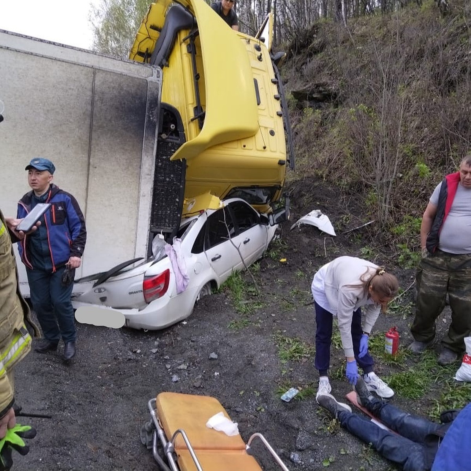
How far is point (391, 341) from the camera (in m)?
3.766
